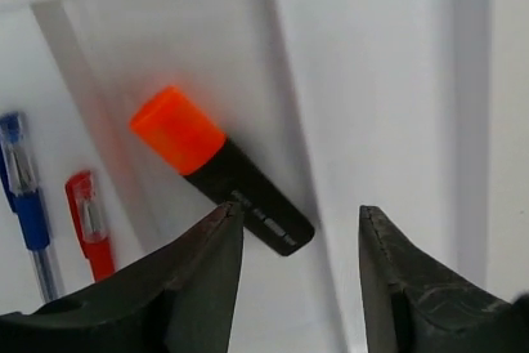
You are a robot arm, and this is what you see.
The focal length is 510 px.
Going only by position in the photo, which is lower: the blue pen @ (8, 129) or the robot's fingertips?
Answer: the robot's fingertips
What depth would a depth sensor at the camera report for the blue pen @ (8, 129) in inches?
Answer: 8.2 inches
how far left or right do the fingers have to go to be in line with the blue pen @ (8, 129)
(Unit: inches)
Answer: 4.9 inches to the left
